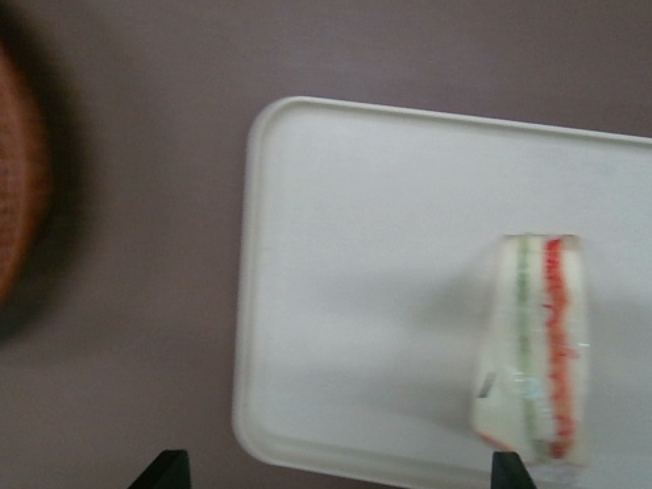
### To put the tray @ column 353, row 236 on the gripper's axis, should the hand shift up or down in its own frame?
Up

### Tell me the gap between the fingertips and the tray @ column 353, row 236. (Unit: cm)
Roughly 20.9 cm

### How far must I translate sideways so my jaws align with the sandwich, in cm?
Right: 11.2 cm

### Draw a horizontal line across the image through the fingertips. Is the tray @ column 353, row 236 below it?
No

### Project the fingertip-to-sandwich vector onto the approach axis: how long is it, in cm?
Roughly 16.1 cm

